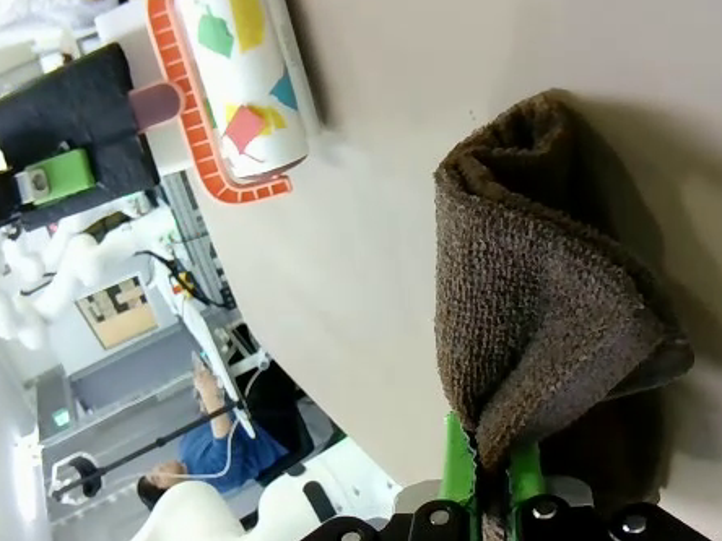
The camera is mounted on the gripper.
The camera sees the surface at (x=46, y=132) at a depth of 0.290 meters.
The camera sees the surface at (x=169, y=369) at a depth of 5.130 meters.
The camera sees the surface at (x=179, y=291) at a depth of 2.221 meters.
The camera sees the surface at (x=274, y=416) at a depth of 2.572 meters.
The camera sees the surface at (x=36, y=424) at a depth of 4.603 meters.
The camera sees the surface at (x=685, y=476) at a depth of 0.184 meters.
